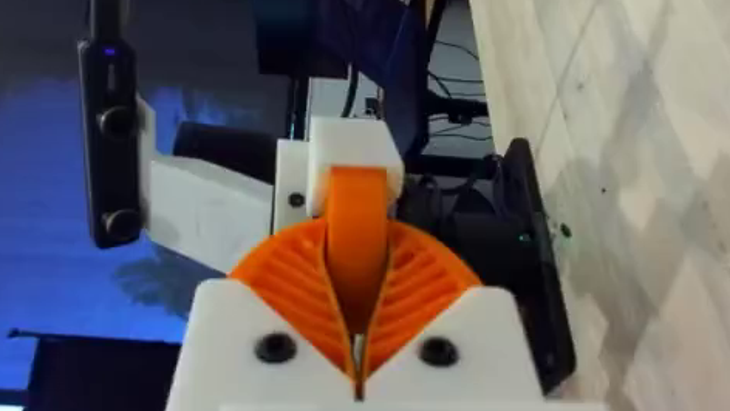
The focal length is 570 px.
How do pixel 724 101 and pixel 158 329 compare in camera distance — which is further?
pixel 158 329

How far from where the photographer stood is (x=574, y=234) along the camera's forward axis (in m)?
0.389

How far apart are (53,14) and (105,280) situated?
1696 mm

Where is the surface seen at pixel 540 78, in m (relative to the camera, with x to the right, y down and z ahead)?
(0.143, -0.104, 0.466)

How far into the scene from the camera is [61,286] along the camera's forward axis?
2520 mm

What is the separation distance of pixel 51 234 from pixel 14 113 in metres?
0.739

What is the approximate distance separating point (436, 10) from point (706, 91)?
1.182 m

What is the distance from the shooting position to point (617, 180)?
13.34 inches

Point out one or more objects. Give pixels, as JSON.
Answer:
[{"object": "wedge", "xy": [361, 220]}]

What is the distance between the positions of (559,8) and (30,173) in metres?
2.919

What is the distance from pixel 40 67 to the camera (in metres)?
3.006

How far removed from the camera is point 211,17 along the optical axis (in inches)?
131.78

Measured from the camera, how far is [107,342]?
1.657m

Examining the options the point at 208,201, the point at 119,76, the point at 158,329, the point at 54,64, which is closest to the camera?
the point at 119,76

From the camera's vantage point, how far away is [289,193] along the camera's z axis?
281 millimetres

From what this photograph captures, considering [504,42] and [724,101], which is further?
[504,42]

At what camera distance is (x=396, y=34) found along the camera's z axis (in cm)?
101.4

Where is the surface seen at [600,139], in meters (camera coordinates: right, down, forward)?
(0.148, -0.042, 0.361)
